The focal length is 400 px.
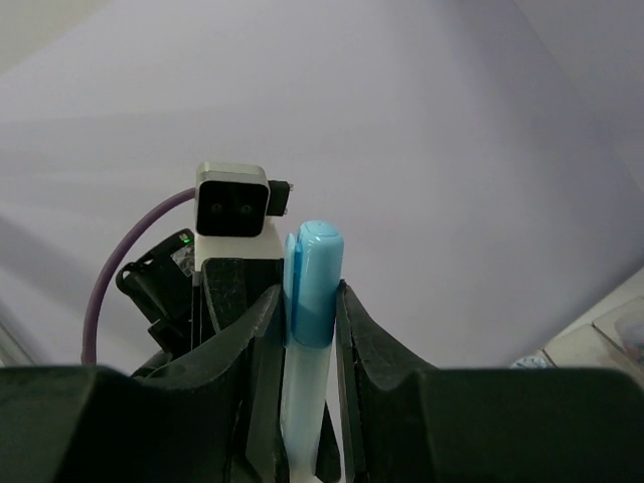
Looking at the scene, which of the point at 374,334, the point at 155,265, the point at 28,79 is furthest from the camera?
the point at 28,79

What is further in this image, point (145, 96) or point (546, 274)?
point (546, 274)

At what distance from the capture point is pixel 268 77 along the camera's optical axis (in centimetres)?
65.8

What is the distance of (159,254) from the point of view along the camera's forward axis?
0.946 ft

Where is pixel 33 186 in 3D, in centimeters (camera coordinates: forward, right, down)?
(63.5, -46.9, -9.4)

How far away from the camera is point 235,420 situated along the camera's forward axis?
0.074 meters

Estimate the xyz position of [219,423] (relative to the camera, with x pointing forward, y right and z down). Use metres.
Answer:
(0.062, -0.016, 0.028)

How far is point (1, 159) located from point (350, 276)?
0.597 m

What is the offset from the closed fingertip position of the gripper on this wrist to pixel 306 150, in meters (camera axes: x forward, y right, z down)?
(0.523, -0.024, -0.178)

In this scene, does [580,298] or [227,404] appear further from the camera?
[580,298]

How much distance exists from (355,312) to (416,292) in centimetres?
61.4

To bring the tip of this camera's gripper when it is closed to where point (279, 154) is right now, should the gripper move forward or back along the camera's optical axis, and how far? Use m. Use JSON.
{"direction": "forward", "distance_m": 0.520}

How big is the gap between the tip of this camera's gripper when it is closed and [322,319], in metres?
0.013

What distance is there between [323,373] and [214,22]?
668 millimetres

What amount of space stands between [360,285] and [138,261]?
1.494 feet

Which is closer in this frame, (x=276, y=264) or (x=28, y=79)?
(x=276, y=264)

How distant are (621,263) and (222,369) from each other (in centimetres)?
87.0

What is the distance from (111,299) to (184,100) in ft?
1.143

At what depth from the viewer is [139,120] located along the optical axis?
64.4cm

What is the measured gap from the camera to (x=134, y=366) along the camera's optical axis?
657 millimetres

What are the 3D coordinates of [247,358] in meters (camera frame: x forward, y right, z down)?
(0.086, -0.017, 0.025)

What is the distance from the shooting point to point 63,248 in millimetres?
644

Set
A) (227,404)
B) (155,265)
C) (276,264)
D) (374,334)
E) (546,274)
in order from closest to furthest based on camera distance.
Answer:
(227,404) < (374,334) < (276,264) < (155,265) < (546,274)

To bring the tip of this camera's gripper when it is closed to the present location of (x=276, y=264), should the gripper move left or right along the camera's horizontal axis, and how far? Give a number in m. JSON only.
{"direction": "left", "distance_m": 0.023}

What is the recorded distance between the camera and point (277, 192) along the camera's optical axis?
252 mm

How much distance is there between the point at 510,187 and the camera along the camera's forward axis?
0.706 metres

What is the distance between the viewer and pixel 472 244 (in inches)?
27.82
